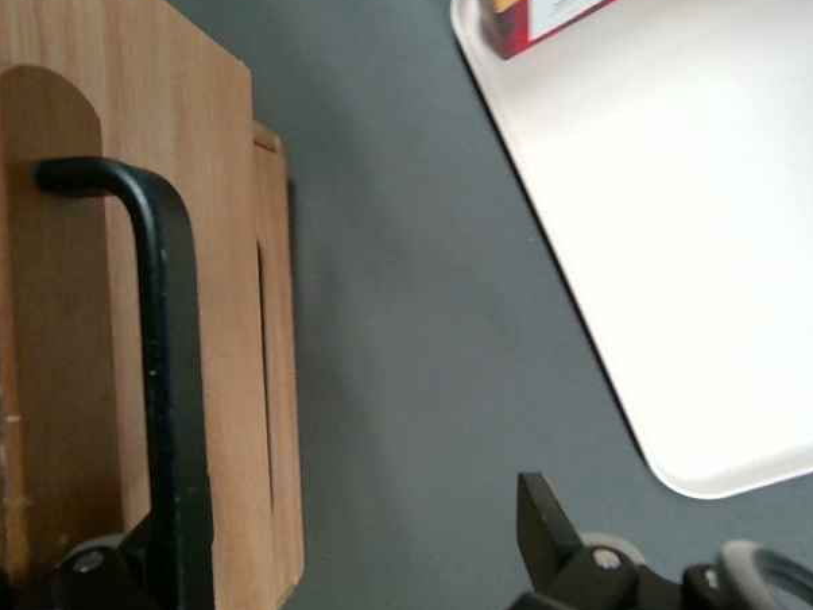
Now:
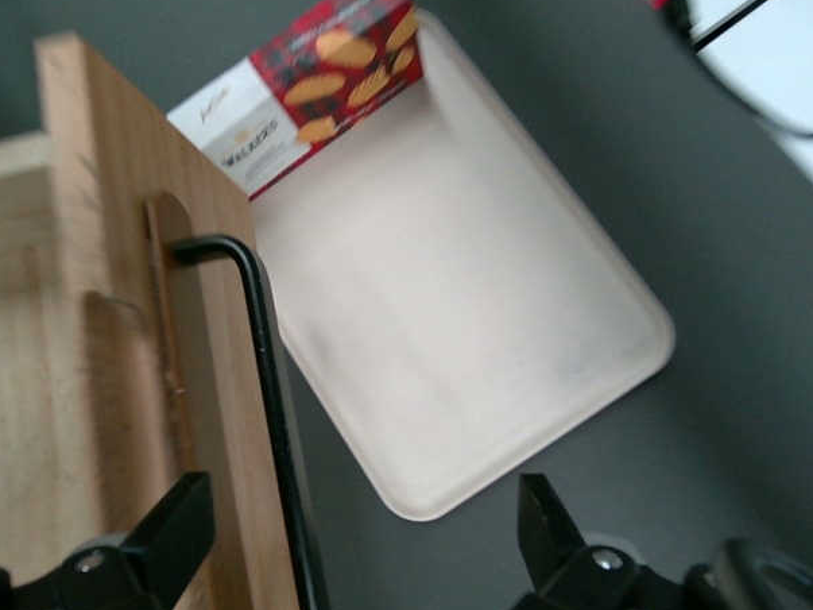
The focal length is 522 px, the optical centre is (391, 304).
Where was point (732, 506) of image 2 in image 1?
out of view
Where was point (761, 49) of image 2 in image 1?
out of view
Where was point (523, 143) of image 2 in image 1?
out of view
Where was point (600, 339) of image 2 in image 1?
out of view
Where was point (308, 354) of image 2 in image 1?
[578, 266]
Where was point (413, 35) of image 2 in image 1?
out of view
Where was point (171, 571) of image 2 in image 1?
on the gripper
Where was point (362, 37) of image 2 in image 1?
out of view
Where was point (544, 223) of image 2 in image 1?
out of view
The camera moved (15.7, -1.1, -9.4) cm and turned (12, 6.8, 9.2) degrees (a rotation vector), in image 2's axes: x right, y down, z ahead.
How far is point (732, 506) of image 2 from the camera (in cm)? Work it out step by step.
In image 1: out of view, so can't triangulate
Depth ~ 40.0 cm
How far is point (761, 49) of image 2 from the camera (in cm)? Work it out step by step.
In image 1: out of view, so can't triangulate
Depth ~ 43.6 cm
